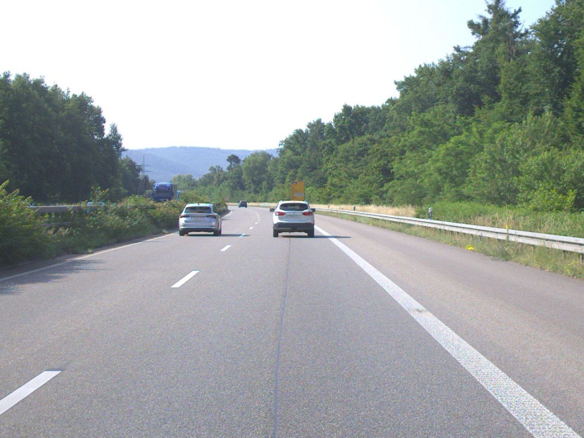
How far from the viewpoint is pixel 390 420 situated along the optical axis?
9681 millimetres

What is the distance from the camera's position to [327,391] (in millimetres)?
11093

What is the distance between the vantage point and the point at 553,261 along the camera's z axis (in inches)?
1222

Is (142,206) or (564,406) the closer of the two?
(564,406)

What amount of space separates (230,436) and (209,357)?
173 inches

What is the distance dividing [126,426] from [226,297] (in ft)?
39.9

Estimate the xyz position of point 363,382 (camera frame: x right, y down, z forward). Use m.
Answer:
(0.60, 1.38, 11.62)

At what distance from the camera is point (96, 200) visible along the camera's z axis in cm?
4981

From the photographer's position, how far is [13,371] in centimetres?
1227

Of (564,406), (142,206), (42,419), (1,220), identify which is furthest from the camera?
(142,206)

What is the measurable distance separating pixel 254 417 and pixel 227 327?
706 cm

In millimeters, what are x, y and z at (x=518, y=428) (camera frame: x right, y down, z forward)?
(1539, 1417, 9328)

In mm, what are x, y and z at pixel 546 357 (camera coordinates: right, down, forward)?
(2513, 1360, 13547)

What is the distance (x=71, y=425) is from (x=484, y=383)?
3.89m

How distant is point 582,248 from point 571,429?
2090cm

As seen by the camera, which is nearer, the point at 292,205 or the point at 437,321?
the point at 437,321

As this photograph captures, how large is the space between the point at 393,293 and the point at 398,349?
8.52 meters

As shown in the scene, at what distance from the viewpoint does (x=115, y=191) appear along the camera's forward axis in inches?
2092

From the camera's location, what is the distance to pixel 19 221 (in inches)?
1218

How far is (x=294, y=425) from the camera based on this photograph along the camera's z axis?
9374 mm

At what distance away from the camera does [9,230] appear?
2936 centimetres

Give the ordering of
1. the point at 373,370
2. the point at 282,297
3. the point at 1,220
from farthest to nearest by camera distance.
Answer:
the point at 1,220 → the point at 282,297 → the point at 373,370

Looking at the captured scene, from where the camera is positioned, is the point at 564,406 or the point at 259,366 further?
the point at 259,366
